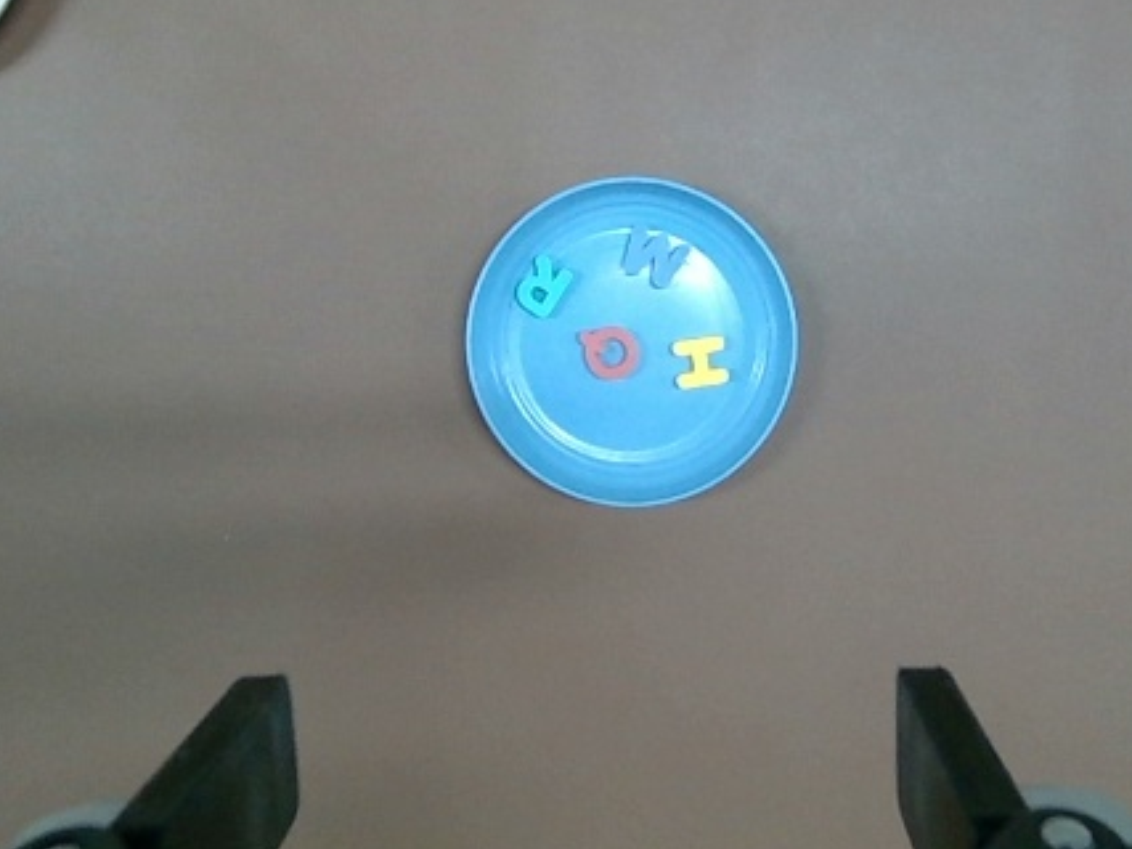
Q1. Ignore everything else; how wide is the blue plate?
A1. 19.7 cm

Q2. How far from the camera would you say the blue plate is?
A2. 63.0 cm

